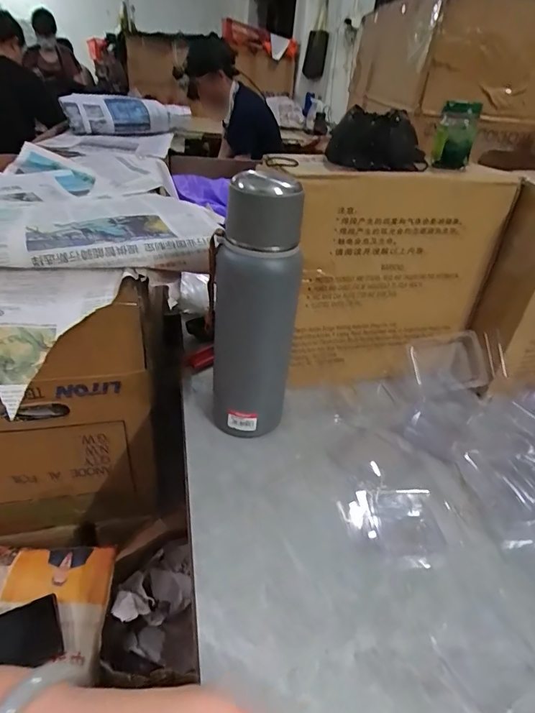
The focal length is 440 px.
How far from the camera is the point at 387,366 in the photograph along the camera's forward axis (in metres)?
0.664

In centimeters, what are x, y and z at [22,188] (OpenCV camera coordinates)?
(-42.9, -29.4, 76.5)

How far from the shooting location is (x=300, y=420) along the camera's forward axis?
529 mm

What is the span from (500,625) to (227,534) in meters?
0.235

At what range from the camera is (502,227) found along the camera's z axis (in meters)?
0.540

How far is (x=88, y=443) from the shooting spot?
65.9 cm

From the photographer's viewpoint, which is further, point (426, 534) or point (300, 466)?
point (300, 466)

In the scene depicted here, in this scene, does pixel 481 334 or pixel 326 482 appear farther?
pixel 481 334

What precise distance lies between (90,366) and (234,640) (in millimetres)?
389

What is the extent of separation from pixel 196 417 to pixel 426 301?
0.331 meters

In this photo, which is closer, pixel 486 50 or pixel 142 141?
pixel 486 50

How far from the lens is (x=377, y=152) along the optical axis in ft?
1.534

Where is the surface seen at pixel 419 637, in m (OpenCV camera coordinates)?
(0.116, 0.215, 0.333)

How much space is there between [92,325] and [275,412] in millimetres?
258

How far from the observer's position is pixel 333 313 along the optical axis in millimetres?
550

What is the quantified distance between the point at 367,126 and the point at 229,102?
1.968 m

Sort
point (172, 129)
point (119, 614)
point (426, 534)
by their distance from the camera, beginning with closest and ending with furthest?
point (426, 534) < point (119, 614) < point (172, 129)

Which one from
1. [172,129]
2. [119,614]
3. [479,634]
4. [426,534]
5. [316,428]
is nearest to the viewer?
[479,634]

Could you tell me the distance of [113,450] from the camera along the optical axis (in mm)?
681

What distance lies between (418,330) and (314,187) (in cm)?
25.5

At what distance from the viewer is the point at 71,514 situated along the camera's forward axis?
0.745 meters

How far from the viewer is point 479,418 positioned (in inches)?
21.21

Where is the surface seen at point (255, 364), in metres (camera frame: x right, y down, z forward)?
(-0.013, 0.008, 0.480)
